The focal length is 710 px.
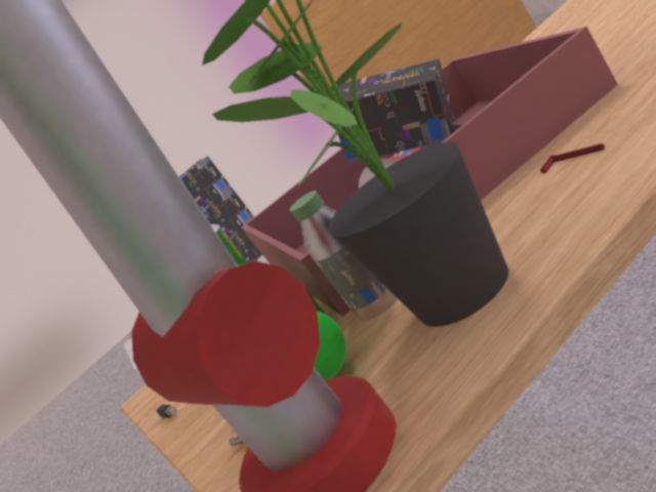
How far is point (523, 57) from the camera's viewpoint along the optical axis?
0.891m

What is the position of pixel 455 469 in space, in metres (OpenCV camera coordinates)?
(0.085, 0.150, 0.478)

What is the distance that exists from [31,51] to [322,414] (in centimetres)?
28.8

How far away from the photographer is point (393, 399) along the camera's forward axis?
1.779ft

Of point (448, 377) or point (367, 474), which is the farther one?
point (448, 377)

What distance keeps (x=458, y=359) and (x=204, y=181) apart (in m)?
1.459

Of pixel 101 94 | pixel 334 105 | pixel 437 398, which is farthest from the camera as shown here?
pixel 437 398

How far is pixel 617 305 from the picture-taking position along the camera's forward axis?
201.4 centimetres

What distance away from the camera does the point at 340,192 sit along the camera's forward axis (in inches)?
39.96

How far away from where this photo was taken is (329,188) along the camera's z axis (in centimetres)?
100.9

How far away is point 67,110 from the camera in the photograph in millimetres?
410

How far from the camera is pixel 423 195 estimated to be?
52.3 centimetres

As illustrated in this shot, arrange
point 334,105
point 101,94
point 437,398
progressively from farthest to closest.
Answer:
1. point 437,398
2. point 334,105
3. point 101,94

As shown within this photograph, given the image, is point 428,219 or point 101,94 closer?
point 101,94

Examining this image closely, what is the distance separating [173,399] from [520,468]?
142.7cm

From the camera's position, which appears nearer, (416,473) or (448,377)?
(416,473)

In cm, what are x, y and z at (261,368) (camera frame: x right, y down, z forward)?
(-4.1, 7.6, 44.1)

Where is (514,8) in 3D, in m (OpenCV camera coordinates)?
(0.710, -0.906, 2.727)

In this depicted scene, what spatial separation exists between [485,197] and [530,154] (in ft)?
0.230

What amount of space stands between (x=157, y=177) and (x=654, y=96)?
1.692 feet

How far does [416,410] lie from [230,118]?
0.807 ft

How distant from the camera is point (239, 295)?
1.442 feet

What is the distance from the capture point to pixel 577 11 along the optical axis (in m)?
1.153
